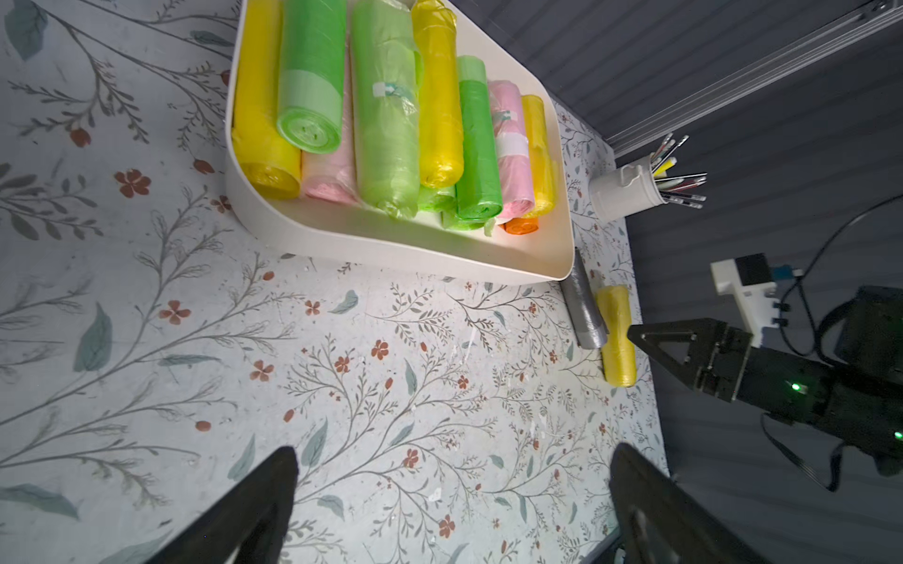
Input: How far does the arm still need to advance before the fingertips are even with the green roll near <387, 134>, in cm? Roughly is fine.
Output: approx. 18 cm
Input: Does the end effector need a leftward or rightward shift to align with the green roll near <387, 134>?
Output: left
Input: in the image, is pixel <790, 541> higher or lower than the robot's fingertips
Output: lower
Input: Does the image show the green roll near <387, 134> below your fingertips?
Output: no
